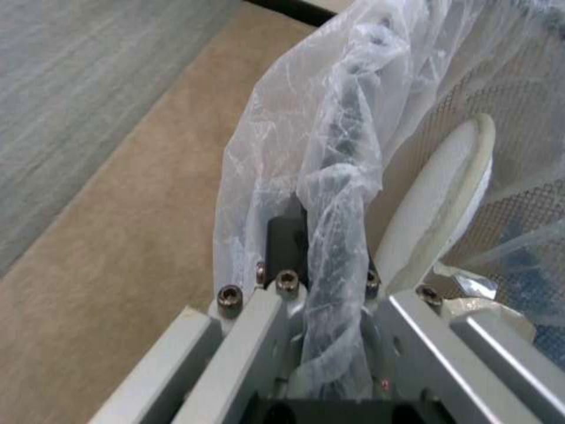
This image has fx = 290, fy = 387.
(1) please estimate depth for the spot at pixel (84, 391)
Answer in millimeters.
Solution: Roughly 349 mm from the viewpoint.
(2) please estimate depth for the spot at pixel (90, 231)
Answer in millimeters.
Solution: Roughly 458 mm from the viewpoint.
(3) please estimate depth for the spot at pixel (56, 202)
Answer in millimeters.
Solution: Roughly 476 mm from the viewpoint.
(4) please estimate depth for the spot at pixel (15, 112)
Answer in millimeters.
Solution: Roughly 566 mm from the viewpoint.
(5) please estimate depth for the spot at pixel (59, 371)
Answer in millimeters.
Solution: Roughly 356 mm from the viewpoint.
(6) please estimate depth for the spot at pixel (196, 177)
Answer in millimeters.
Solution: Roughly 543 mm from the viewpoint.
